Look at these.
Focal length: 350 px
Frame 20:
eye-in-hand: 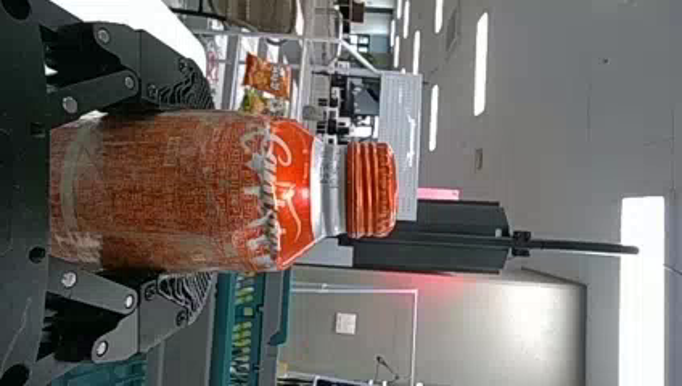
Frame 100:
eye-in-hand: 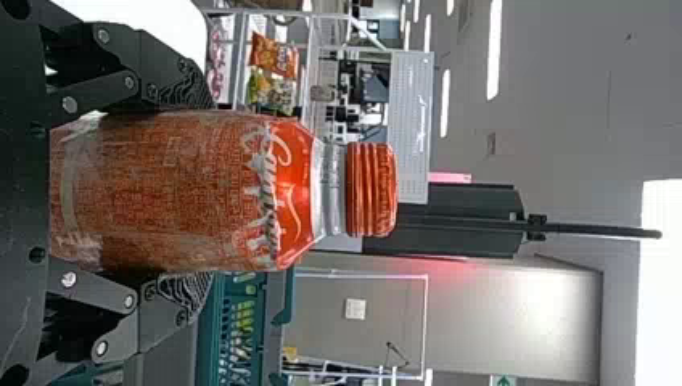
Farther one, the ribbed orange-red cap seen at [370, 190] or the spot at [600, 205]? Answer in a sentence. Out of the ribbed orange-red cap seen at [370, 190] and the spot at [600, 205], the one further from the camera is the spot at [600, 205].
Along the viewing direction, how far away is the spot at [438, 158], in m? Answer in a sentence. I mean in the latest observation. The distance between the camera and the spot at [438, 158] comes out to 6.75 m.
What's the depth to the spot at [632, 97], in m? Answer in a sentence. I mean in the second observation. The spot at [632, 97] lies at roughly 2.08 m from the camera.
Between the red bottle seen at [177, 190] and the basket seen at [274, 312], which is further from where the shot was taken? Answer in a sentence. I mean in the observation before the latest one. Depth comparison of the basket seen at [274, 312] and the red bottle seen at [177, 190]: the farther is the basket.
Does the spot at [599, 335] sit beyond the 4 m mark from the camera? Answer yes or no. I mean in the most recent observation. No
